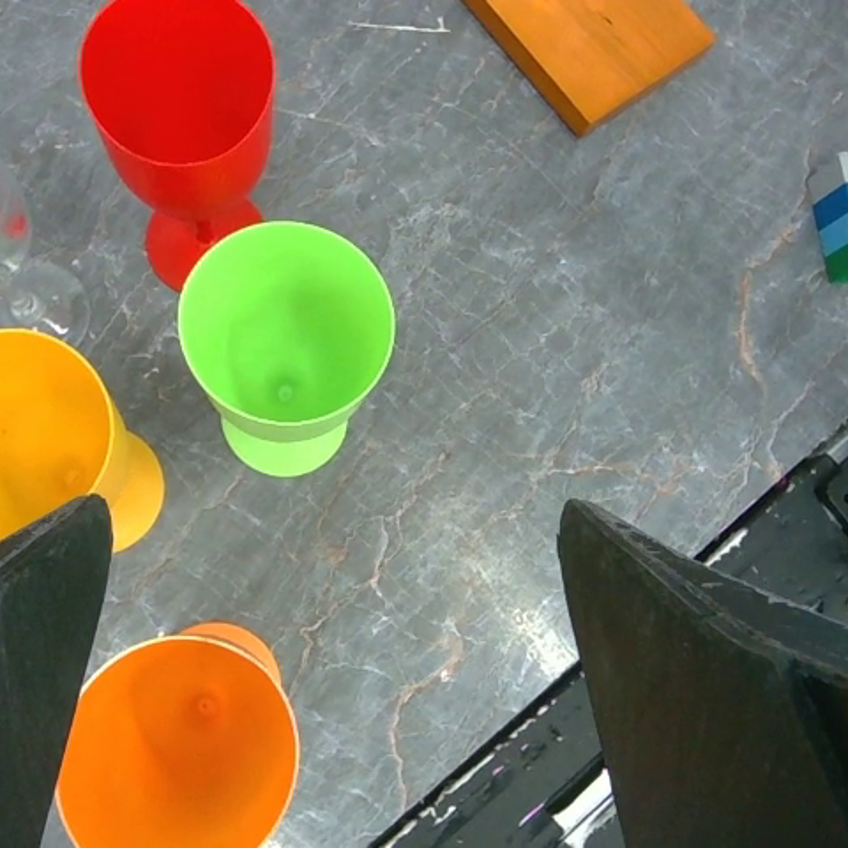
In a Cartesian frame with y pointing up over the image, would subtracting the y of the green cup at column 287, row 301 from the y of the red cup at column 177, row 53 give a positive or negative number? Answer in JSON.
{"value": "positive"}
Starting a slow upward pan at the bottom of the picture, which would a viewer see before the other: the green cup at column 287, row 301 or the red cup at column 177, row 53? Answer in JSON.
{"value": "the green cup"}
